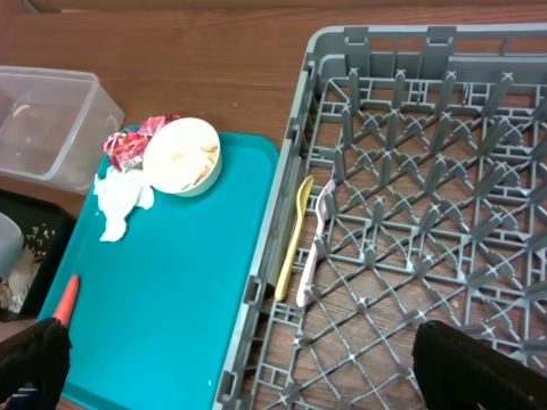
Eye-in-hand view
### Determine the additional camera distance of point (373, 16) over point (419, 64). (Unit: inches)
4.2

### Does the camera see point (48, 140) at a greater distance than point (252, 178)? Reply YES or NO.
YES

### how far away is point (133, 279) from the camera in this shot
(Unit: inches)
20.2

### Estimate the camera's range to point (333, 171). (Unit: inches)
19.2

